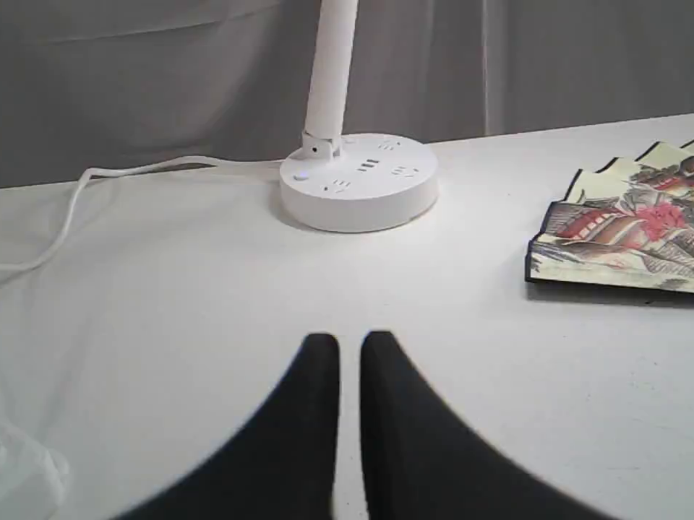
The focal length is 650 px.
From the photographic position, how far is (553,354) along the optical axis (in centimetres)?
40.1

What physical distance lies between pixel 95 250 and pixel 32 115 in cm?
92.0

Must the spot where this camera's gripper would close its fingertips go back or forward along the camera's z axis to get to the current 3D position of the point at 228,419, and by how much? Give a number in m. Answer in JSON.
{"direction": "forward", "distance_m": 0.252}

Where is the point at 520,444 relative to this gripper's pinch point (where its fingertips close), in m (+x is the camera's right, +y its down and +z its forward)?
(0.089, 0.073, 0.223)

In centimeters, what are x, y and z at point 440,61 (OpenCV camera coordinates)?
(18.1, -38.4, 124.5)

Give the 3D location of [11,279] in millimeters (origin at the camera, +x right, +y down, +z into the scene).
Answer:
(-268, 15, 523)

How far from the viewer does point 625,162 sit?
59.6 centimetres

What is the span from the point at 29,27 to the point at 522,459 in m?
1.261

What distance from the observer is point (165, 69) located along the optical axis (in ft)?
4.287

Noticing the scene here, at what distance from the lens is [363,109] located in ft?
4.184

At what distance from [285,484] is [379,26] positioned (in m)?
1.220

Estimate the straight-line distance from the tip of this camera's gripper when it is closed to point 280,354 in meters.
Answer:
0.302

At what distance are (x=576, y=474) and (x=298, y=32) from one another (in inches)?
43.58

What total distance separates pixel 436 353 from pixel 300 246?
17.0 cm

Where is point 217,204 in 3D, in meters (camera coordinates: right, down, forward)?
(-0.122, -0.053, 0.609)

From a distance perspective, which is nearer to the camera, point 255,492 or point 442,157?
point 255,492

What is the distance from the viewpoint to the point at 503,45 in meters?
1.242

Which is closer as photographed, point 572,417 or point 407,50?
point 572,417

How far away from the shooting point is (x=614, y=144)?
652mm

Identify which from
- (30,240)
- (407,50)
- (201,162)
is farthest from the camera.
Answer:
(407,50)

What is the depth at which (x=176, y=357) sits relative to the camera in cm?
42.5

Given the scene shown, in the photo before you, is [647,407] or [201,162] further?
[201,162]

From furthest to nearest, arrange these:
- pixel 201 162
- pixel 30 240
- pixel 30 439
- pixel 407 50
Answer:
pixel 407 50, pixel 201 162, pixel 30 240, pixel 30 439

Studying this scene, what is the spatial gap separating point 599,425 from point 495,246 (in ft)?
0.608

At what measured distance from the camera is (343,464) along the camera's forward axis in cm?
34.2

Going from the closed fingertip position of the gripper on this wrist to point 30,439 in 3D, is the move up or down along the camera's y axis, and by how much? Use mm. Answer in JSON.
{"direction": "down", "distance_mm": 69}

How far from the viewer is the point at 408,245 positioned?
519 mm
